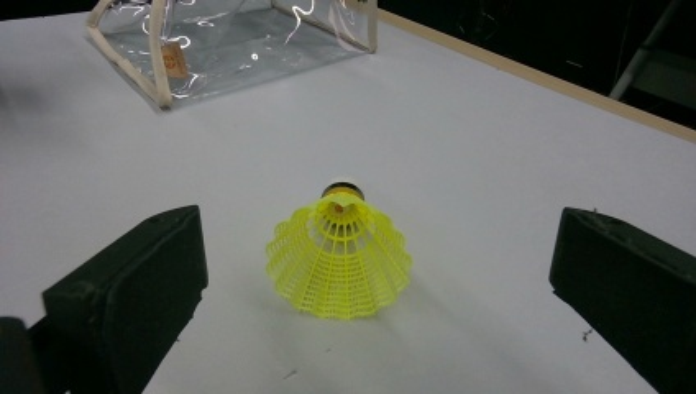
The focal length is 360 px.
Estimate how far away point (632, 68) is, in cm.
129.8
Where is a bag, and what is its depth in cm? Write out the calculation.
Position in the image: (225, 45)
Endpoints: (104, 54), (363, 54)
Apparent size = 363 - 104 = 259 px
Actual size: about 27.2 cm
Depth = focal length * actual size / apparent size = 360 * 27.2 / 259 = 37.8 cm
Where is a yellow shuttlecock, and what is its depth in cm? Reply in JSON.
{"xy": [338, 265], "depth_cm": 19.3}
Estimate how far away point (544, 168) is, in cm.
27.5
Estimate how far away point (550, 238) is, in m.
0.22
